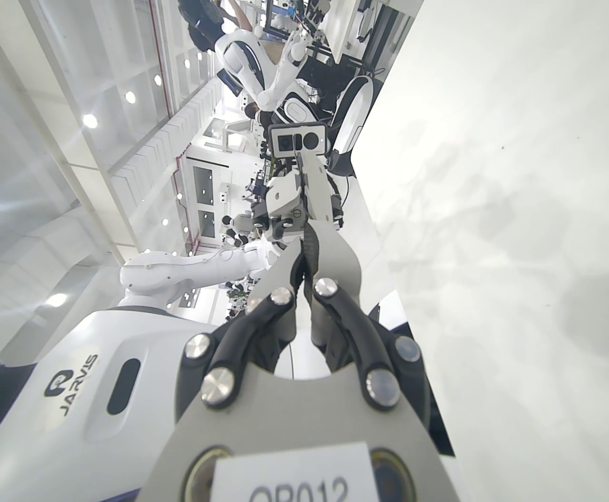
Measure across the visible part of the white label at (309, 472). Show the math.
True size ~ 3.3 cm
Endpoints: (214, 472), (372, 472)
Size in pixels = 372 - 214 = 158 px
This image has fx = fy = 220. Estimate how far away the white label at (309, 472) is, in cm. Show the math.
Distance = focal length * true size / size in pixels = 220 * 3.3 / 158 = 4.6 cm
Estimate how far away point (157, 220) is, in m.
5.593
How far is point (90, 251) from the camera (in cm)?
473.5
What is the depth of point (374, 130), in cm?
44.4
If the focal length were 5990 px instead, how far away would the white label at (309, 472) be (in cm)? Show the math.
Distance = focal length * true size / size in pixels = 5990 * 3.3 / 158 = 125.1 cm
